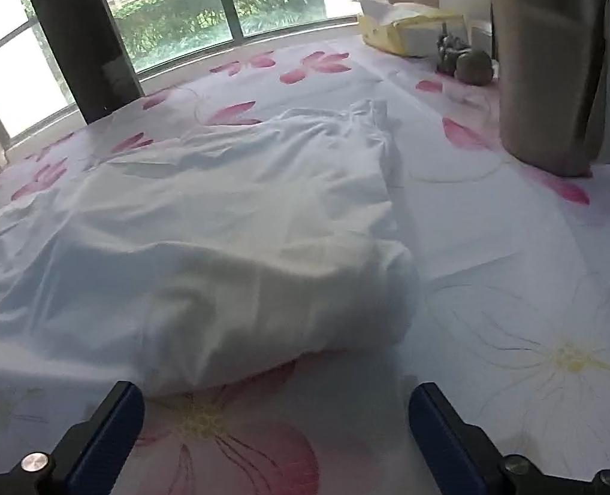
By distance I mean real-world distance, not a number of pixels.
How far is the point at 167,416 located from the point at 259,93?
331 mm

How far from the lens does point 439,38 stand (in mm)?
307

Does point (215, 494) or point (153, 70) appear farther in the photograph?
point (153, 70)

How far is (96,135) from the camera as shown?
42.3 centimetres

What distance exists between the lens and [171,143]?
12.26 inches

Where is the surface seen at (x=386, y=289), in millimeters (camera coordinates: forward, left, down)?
(119, -27, 14)

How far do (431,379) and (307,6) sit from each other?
2.086 metres

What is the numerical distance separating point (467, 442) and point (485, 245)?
0.101 metres

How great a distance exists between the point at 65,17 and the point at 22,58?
1.641 meters

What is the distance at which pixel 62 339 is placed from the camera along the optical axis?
147mm

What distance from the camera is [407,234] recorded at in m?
0.168

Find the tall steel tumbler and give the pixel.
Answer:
(555,30)

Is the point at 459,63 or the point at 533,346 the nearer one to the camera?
the point at 533,346

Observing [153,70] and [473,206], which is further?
[153,70]

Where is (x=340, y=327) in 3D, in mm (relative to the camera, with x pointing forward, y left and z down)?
(119, -12, 26)

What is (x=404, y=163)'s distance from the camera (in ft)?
0.698

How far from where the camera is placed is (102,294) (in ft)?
0.506

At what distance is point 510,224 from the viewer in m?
0.160
